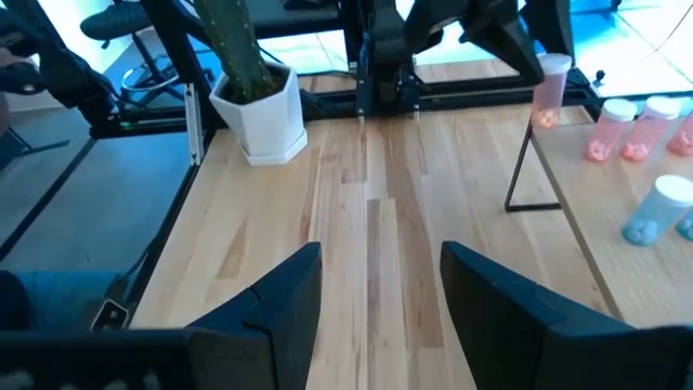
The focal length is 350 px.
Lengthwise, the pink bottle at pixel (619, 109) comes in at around 63 mm.
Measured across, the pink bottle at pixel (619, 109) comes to 25 mm.
